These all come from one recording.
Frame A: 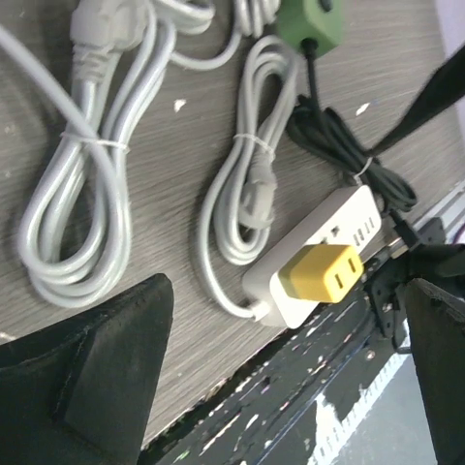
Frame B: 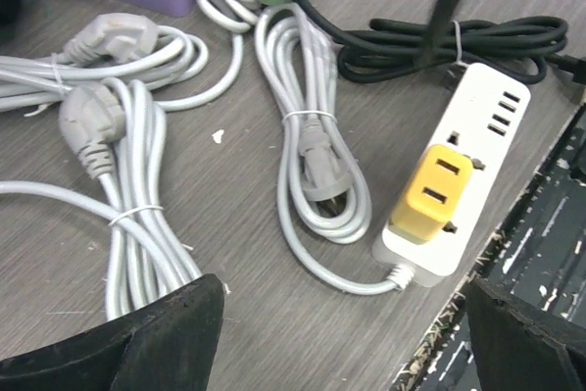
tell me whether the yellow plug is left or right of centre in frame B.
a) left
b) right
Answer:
b
